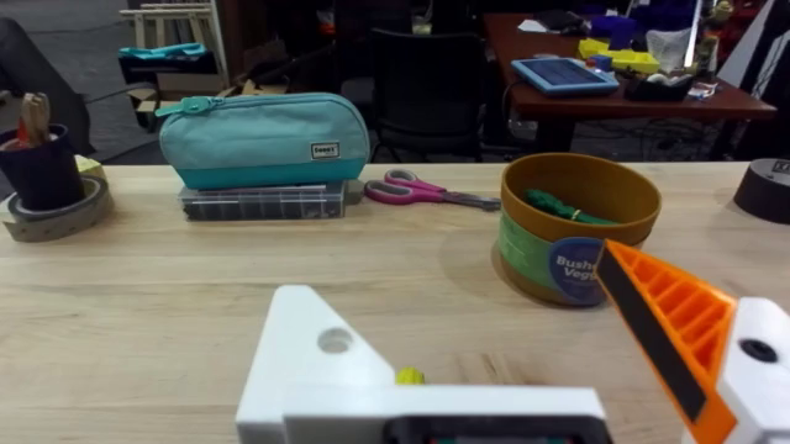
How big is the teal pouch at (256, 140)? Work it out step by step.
Real size ≈ 23.8 cm
Edges: (160, 143), (367, 138)
Size in pixels = sqrt((367 - 160)^2 + (143 - 138)^2) = 207 px
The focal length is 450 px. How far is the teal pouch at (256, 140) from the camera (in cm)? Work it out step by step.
Depth = focal length * real size / size in pixels = 450 * 23.8 / 207 = 51.7 cm
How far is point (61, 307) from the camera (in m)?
0.425
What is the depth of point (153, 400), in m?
0.339
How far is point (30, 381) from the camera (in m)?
0.354
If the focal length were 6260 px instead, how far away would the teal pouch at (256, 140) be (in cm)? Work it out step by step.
Depth = focal length * real size / size in pixels = 6260 * 23.8 / 207 = 719.7 cm
